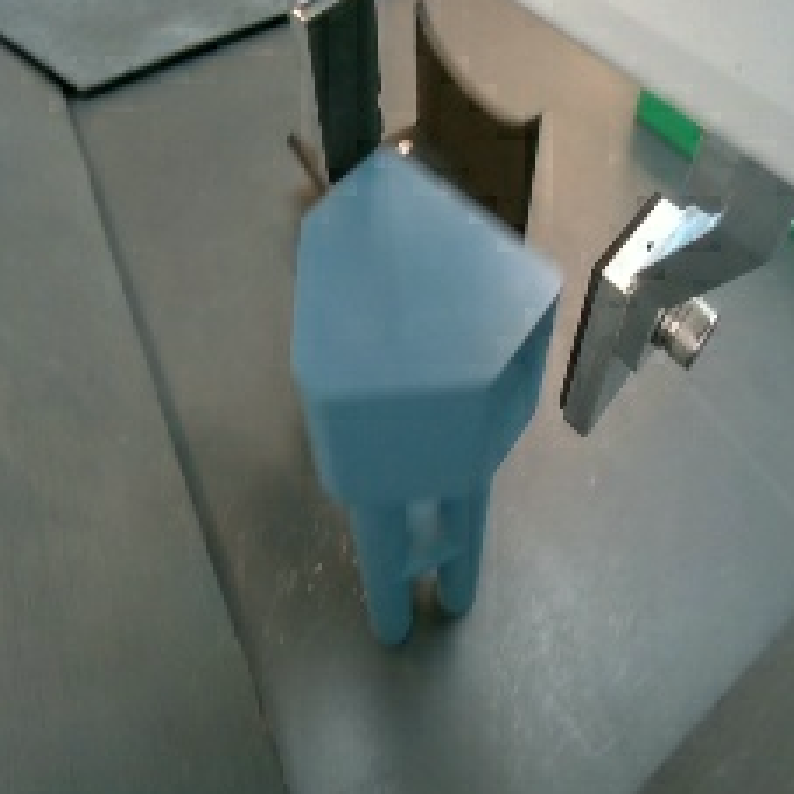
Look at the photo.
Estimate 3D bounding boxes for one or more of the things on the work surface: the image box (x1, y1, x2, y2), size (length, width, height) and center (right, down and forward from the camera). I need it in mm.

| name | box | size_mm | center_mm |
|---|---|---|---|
| blue plastic block | [294, 150, 560, 644] | [64, 60, 150] | [4, 21, 194] |

